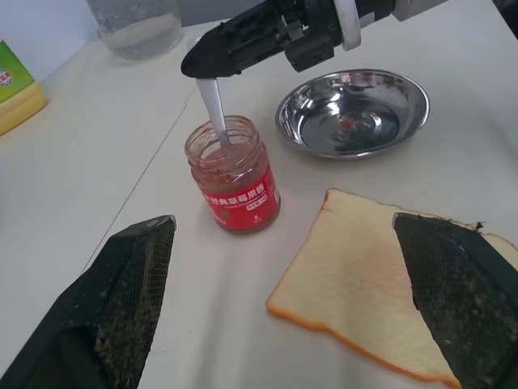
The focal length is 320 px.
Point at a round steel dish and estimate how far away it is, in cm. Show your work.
Location: (354, 109)
Edge pixels: (276, 113), (428, 113)
Apparent size = 428 − 276 = 152 px
Physical size ≈ 13.8 cm
Distance = focal length × physical size / apparent size = 320 × 13.8 / 152 = 29.1 cm
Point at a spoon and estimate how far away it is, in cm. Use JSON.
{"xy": [214, 109], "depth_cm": 22.4}
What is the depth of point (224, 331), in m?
0.205
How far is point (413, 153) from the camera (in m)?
0.268
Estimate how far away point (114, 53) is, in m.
0.637
